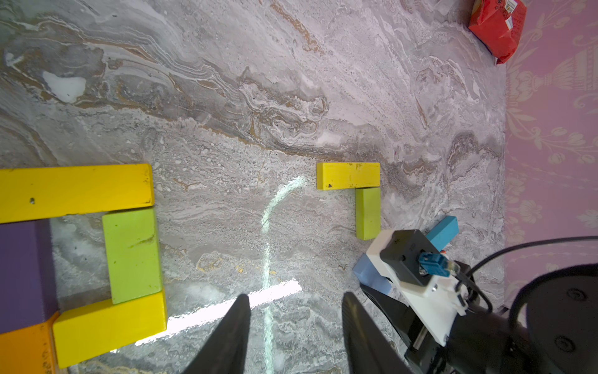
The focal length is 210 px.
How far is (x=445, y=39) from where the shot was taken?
1.172 ft

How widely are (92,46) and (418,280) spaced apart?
29.8cm

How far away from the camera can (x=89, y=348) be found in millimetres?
142

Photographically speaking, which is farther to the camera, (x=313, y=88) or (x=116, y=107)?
(x=313, y=88)

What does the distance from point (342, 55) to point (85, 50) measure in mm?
239

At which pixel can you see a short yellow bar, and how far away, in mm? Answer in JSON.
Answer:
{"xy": [347, 176], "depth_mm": 246}

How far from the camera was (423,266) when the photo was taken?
0.575 feet

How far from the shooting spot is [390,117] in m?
0.299

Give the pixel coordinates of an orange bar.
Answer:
(22, 352)

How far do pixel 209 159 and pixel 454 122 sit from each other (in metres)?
0.419

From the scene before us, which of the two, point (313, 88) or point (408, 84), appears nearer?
point (313, 88)

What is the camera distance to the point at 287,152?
0.224 meters

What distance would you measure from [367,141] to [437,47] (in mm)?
223

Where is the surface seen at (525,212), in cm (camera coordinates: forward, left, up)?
(50.8, -55.7, -6.5)

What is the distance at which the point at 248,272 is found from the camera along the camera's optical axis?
8.18 inches

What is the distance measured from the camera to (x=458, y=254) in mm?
398

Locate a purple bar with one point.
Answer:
(22, 272)

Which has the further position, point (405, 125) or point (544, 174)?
point (544, 174)

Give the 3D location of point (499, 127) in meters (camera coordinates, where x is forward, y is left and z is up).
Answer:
(0.466, -0.453, 0.119)

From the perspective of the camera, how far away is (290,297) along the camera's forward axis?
9.07 inches

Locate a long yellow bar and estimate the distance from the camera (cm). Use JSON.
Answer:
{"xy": [75, 193], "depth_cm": 13.6}
